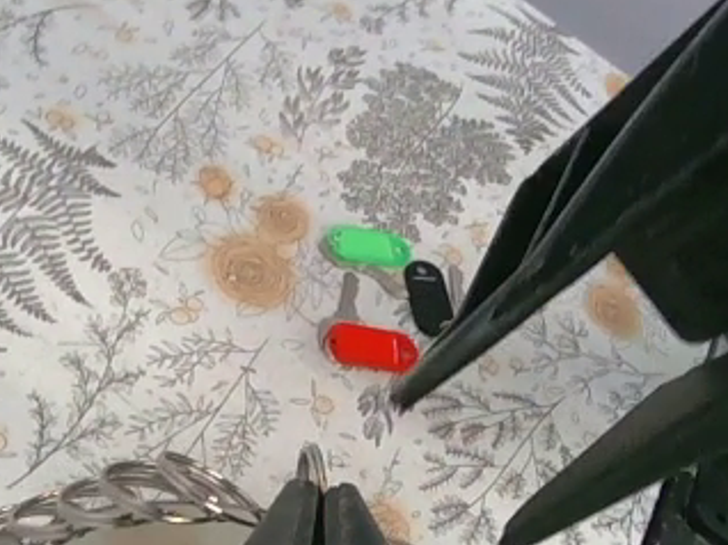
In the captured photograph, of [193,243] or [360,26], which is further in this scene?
[360,26]

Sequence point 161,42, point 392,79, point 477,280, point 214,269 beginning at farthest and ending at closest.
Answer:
point 392,79, point 161,42, point 214,269, point 477,280

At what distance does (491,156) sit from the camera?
22.21 inches

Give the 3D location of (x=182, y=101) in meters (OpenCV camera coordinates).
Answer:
(-0.097, -0.090, 0.485)

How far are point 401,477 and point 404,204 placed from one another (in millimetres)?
169

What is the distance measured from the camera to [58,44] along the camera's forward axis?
0.475m

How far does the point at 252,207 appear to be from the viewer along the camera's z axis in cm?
46.0

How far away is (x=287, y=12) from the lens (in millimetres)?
569

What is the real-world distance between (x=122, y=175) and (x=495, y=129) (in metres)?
0.251

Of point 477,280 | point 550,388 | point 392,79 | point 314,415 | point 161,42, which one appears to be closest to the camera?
point 477,280

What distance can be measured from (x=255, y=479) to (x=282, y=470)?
14 millimetres

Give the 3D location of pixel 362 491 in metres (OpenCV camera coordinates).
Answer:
(-0.001, 0.096, 0.385)

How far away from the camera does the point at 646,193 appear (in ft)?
0.563

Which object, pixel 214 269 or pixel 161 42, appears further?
pixel 161 42

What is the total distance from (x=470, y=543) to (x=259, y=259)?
169 mm

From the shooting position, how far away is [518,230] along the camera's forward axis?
0.219 meters

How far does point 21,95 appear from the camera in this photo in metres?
0.444

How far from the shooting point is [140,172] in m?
0.444

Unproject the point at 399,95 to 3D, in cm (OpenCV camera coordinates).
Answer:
(2.1, -10.7, 56.5)

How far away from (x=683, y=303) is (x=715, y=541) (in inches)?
10.95

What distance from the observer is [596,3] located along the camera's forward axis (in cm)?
72.6

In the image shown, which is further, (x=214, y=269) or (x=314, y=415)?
(x=214, y=269)

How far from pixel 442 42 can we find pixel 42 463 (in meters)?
0.403
